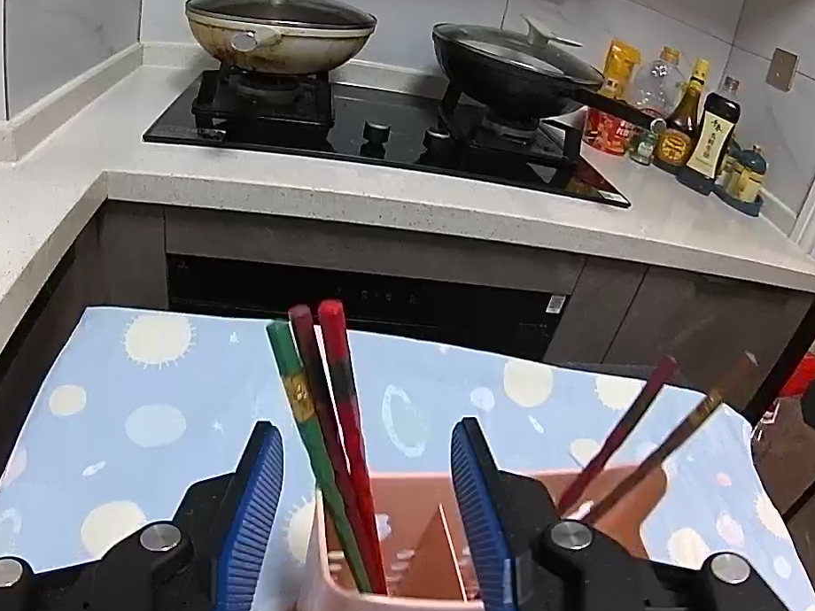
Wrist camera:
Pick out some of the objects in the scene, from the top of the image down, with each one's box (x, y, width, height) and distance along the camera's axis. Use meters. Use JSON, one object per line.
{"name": "black wok", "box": [433, 19, 218, 107], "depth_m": 0.790}
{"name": "black gas stove", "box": [144, 68, 488, 140], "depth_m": 0.857}
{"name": "dark sauce bottle", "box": [676, 77, 65, 117], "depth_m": 0.930}
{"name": "red chopstick", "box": [317, 300, 69, 279], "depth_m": 0.180}
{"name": "red chopstick", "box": [288, 305, 98, 287], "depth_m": 0.188}
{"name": "green chopstick", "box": [267, 321, 107, 273], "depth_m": 0.192}
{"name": "red chopstick", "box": [556, 355, 122, 161], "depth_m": 0.240}

